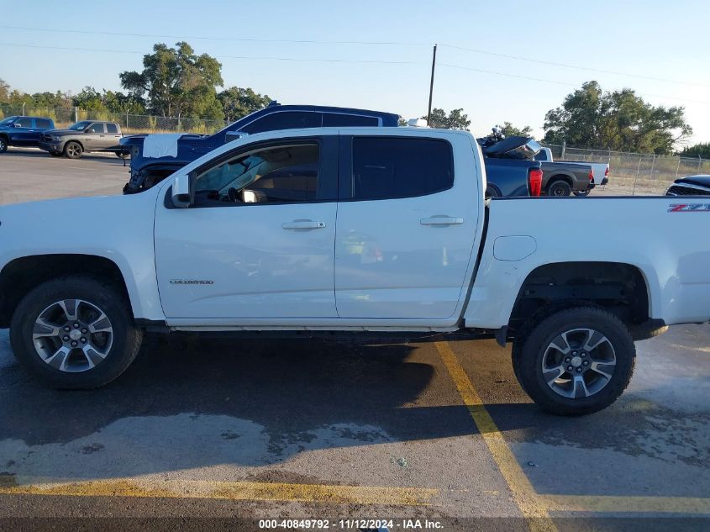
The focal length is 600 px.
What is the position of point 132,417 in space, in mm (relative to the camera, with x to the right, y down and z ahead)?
(-1551, 1054, 4164)

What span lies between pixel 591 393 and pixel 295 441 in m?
2.18

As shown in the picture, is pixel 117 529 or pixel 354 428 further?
pixel 354 428

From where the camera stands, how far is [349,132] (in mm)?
4520

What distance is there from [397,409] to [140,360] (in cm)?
233

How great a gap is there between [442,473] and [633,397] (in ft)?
7.11

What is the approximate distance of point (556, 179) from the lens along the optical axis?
19812 millimetres

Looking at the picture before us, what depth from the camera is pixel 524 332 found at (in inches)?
174

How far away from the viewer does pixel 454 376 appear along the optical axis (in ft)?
16.8

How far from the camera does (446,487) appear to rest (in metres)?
3.45

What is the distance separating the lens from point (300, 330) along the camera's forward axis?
4504 mm

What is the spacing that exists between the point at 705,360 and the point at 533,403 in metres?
2.28

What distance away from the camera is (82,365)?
445cm

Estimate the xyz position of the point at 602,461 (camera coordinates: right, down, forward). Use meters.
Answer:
(1.58, 1.25, 3.81)

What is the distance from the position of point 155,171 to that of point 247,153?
15.3 feet

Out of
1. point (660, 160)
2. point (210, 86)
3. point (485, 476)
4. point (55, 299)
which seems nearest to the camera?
point (485, 476)

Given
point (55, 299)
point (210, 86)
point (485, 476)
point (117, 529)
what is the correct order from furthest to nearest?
point (210, 86) > point (55, 299) > point (485, 476) > point (117, 529)

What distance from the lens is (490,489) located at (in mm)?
3453

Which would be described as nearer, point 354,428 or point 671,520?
point 671,520

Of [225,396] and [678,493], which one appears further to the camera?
[225,396]

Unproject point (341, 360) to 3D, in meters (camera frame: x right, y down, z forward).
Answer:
(-0.12, 0.84, 5.36)

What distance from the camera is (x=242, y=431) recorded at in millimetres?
4012

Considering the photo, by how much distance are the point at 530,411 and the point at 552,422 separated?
8.0 inches
